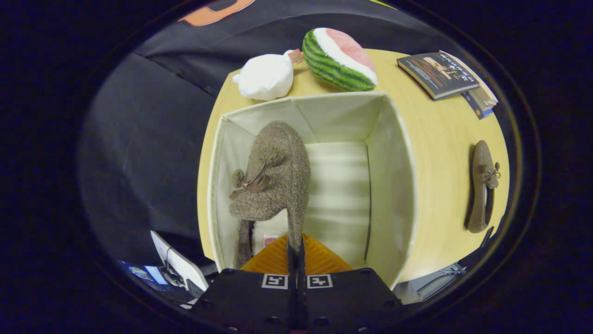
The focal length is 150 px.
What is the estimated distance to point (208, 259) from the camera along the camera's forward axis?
74.2cm

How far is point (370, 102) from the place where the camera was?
124 mm

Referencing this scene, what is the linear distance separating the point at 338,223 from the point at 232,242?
0.586ft

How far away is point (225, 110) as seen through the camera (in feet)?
1.306

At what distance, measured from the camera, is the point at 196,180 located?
747 millimetres

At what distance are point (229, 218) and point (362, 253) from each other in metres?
0.239

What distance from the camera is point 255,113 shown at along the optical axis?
161mm

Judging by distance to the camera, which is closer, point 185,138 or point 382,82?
point 382,82

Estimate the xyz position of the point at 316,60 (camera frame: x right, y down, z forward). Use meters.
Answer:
(0.032, -0.256, 0.222)

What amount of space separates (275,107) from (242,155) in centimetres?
8.8

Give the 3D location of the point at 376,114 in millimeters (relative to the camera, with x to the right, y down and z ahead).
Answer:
(88, -74, 147)

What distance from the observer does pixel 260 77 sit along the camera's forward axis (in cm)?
25.6

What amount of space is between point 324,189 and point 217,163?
182mm

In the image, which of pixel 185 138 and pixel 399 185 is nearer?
pixel 399 185

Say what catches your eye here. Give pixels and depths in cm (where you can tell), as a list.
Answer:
- wooden table (440, 134)
- open storage box (394, 153): 12.4 cm

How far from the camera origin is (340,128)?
20.2cm

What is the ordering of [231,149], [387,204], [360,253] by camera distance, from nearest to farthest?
[387,204], [231,149], [360,253]

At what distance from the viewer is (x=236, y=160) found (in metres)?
0.182
